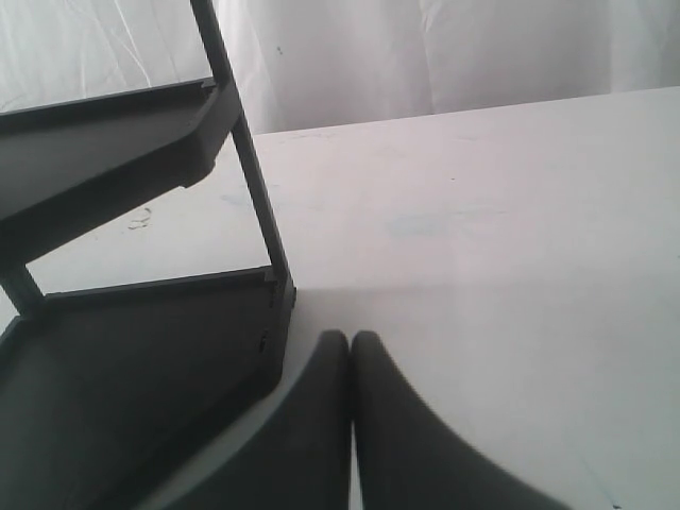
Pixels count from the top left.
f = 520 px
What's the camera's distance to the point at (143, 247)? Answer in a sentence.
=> From where the picture was taken, the point at (143, 247) is about 48.6 cm away.
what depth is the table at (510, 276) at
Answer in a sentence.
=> The z-distance from the camera to the table at (510, 276) is 34.9 cm.
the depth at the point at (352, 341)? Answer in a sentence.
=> The camera sees the point at (352, 341) at a depth of 10.8 cm.
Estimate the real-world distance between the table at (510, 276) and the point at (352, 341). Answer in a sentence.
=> The point at (352, 341) lies at a distance from the table at (510, 276) of about 26.6 cm.
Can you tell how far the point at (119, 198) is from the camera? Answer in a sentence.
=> The camera is separated from the point at (119, 198) by 21.0 cm.
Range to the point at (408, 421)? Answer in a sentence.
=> The point at (408, 421) lies at roughly 7.9 cm from the camera.
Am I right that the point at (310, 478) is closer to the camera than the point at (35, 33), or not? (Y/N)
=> Y.
